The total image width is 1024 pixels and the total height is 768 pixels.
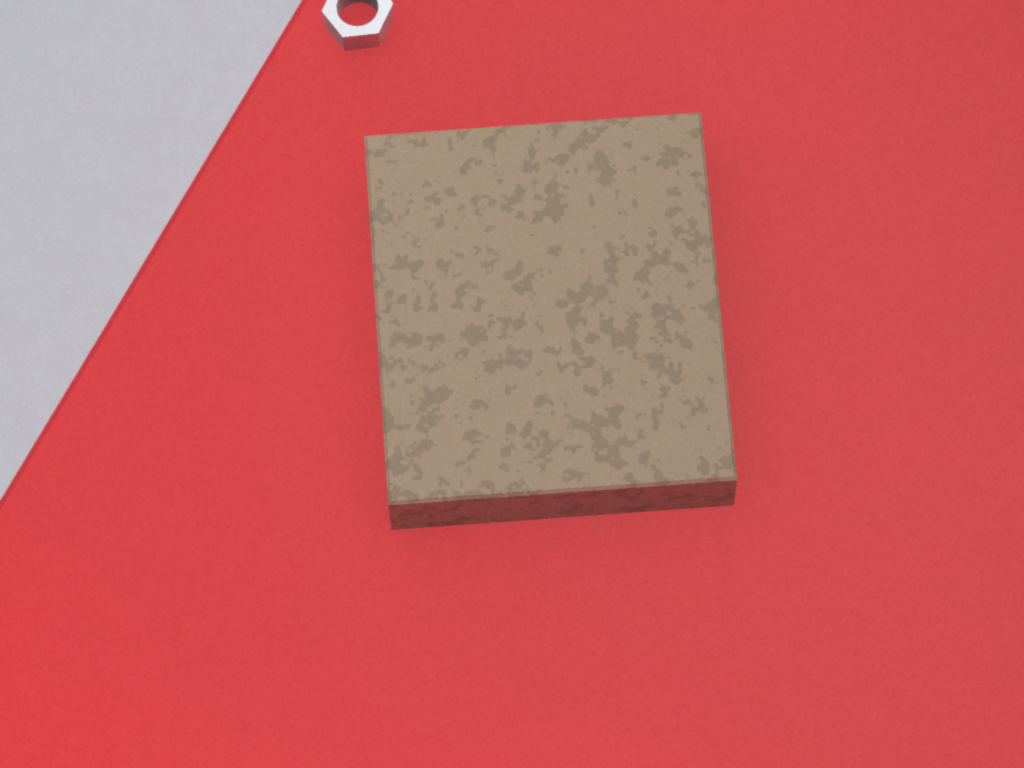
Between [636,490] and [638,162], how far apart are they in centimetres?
8.6

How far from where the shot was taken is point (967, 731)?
3.050 ft

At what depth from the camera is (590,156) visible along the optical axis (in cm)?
96.1

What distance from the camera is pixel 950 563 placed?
945 mm

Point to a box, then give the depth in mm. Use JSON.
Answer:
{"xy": [548, 322], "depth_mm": 946}

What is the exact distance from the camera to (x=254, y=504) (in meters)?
0.952

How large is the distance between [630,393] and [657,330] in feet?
0.059

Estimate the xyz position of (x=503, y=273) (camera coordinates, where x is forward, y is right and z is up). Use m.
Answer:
(0.950, -0.002, 0.027)

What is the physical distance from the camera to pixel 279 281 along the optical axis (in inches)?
38.29

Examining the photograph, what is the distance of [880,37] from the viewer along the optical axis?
0.995 metres

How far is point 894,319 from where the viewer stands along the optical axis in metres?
0.967

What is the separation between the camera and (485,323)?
3.103 feet

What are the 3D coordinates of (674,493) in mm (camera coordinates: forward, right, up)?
(938, 40, -27)

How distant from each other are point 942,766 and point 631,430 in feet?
0.364

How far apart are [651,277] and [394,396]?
0.232 feet
